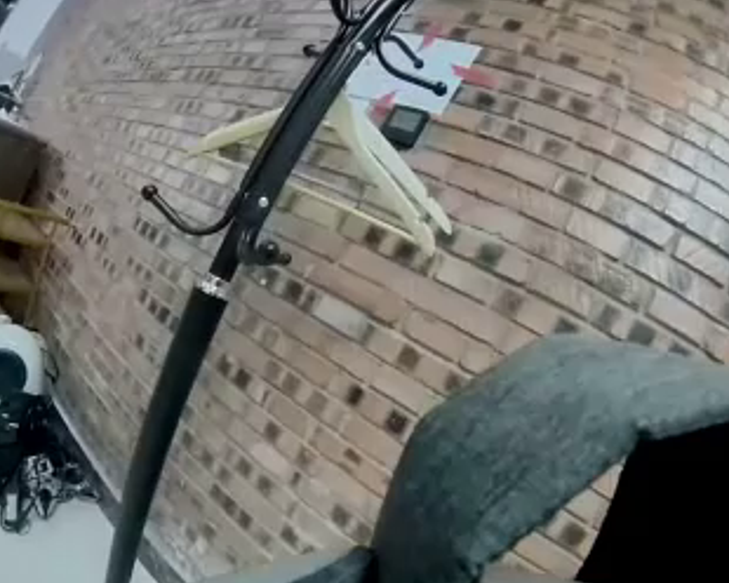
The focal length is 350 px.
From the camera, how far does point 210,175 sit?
3.274ft

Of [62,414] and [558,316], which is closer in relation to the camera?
[558,316]

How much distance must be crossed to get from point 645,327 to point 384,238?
51.3cm

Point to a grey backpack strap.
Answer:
(560, 440)

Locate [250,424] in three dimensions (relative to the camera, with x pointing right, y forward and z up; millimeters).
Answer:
(-269, 761, -298)

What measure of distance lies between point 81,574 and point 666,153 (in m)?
1.80

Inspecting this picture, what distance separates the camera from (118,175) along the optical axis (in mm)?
1247

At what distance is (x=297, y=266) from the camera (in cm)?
80.0

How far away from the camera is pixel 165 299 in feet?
3.18

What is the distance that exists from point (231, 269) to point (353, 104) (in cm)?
28.5

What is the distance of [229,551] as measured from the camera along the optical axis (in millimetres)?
712

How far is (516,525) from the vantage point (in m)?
0.06

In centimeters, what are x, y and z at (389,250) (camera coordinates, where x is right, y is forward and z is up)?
(4.9, 71.9, 8.3)

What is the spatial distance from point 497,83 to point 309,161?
0.45m

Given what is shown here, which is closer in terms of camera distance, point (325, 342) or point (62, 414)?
point (325, 342)

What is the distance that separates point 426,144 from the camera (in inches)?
29.27

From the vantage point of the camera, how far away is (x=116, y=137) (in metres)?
1.34

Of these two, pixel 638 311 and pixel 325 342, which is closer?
pixel 638 311
